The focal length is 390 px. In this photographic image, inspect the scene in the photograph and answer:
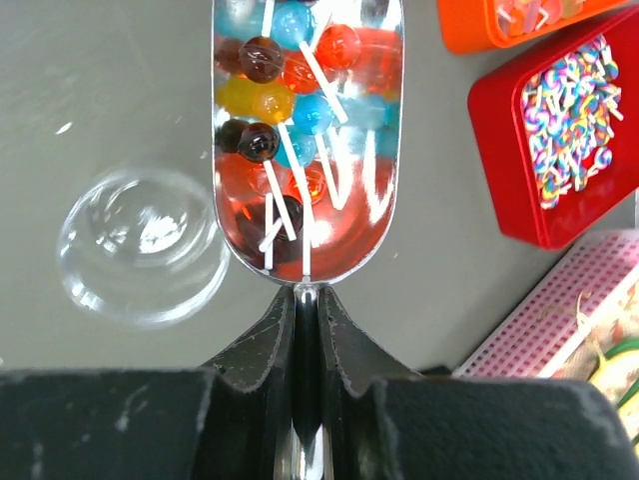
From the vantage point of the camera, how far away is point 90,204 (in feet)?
0.896

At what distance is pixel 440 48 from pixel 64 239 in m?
0.345

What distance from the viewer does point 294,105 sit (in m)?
0.127

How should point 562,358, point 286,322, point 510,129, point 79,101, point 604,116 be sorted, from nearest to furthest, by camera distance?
1. point 286,322
2. point 79,101
3. point 510,129
4. point 562,358
5. point 604,116

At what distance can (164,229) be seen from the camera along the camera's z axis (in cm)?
29.7

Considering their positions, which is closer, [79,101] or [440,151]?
[79,101]

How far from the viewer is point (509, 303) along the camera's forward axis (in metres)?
0.483

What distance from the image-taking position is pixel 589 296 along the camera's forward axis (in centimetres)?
40.9

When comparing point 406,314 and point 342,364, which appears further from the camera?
point 406,314

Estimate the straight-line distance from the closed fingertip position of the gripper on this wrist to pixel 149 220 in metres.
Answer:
0.192

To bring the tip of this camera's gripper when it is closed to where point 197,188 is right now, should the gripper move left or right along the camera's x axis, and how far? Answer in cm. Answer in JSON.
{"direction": "left", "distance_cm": 9.0}

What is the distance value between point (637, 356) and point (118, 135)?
52.7 centimetres

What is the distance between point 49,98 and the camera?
0.247m

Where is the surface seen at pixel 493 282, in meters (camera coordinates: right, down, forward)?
(0.206, 0.046, 0.461)

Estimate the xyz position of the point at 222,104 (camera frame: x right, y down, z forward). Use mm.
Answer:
(-32, -45, 127)

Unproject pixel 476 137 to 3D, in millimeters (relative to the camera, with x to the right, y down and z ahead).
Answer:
(157, -106, 389)

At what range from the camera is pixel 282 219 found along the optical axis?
0.434ft

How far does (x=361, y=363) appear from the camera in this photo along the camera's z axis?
0.080 metres

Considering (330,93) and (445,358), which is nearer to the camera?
(330,93)

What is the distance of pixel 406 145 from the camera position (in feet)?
1.189

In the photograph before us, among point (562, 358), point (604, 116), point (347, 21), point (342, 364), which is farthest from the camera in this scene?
point (604, 116)

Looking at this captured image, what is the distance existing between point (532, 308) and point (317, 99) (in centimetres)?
43.1

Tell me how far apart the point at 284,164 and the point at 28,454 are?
0.361 feet

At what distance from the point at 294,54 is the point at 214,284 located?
0.773ft

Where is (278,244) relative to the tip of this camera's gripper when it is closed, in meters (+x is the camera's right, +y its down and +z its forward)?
(-0.010, -0.020, -0.016)

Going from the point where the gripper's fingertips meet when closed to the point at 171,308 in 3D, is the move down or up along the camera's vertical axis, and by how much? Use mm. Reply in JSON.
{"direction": "down", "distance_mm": 33}

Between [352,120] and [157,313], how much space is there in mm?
248
